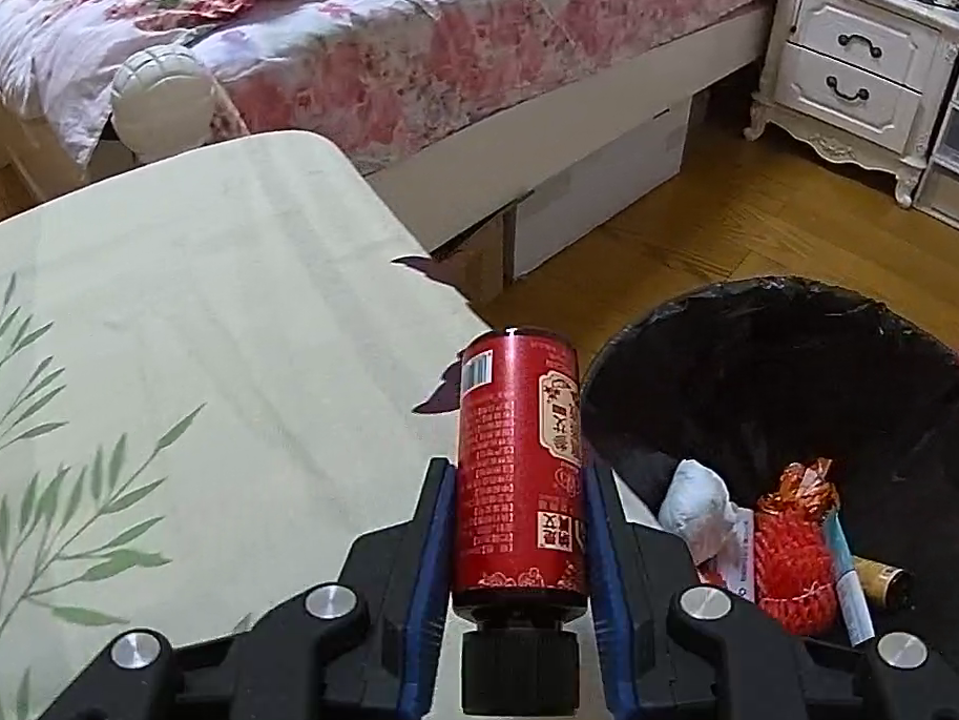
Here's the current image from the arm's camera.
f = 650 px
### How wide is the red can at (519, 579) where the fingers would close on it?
Roughly 0.020 m.

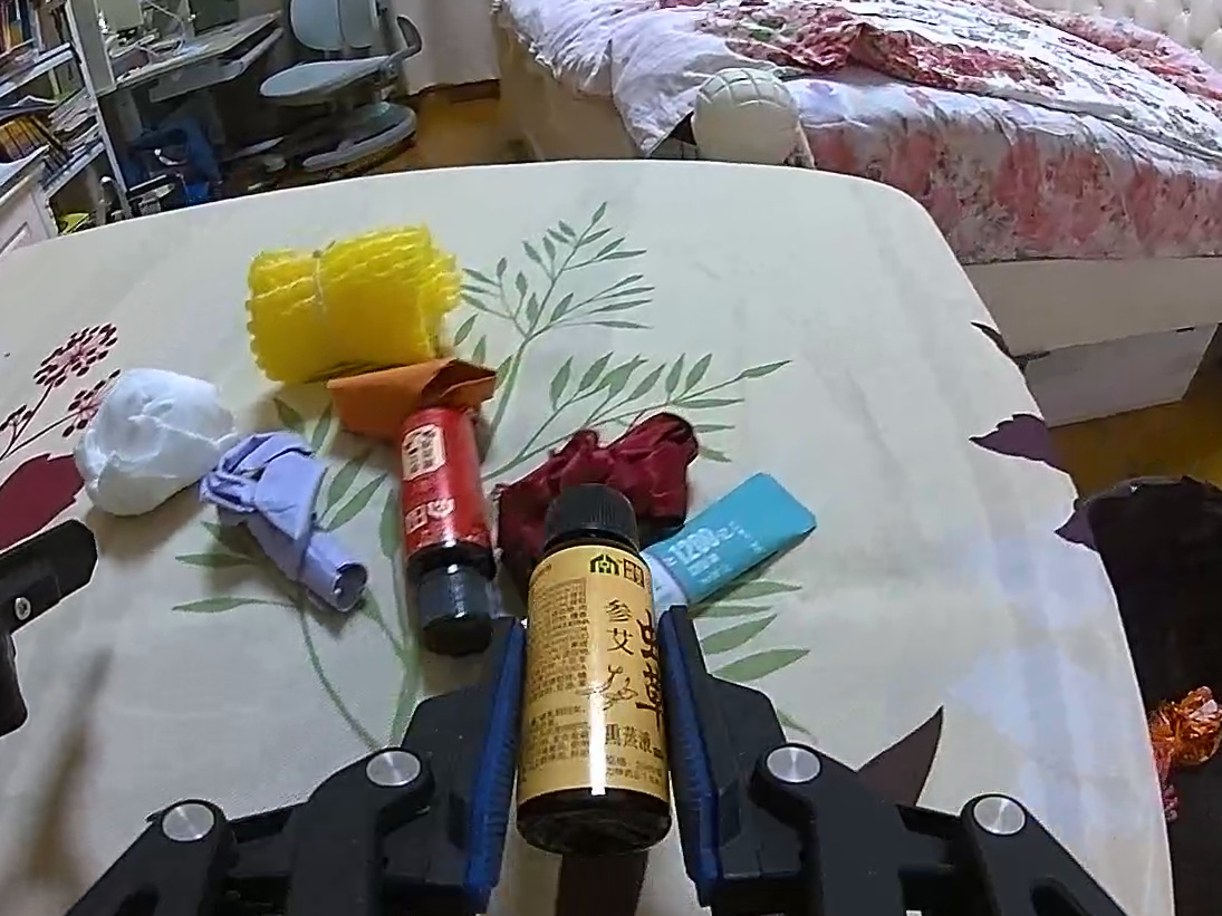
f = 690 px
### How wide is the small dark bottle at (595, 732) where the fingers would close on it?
Roughly 0.021 m.

